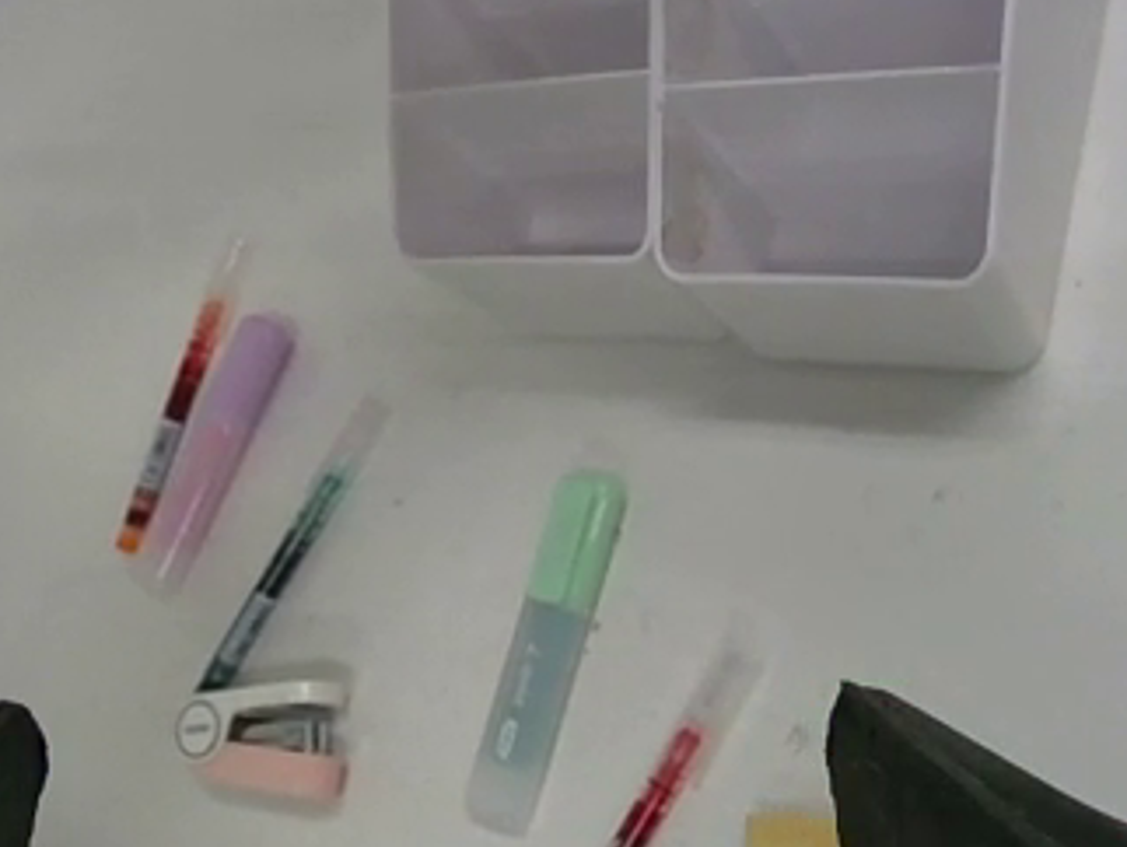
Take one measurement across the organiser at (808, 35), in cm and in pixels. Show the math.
Physical size: about 20.8 cm
Edges: (393, 35), (1100, 35)
Apparent size = 1100 - 393 = 707 px
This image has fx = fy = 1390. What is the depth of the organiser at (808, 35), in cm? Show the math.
Depth = focal length * physical size / apparent size = 1390 * 20.8 / 707 = 40.9 cm
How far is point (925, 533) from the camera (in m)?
0.406
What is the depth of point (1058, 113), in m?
0.370
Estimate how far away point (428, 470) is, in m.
0.508
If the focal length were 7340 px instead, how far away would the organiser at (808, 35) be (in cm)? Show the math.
Depth = focal length * physical size / apparent size = 7340 * 20.8 / 707 = 215.9 cm
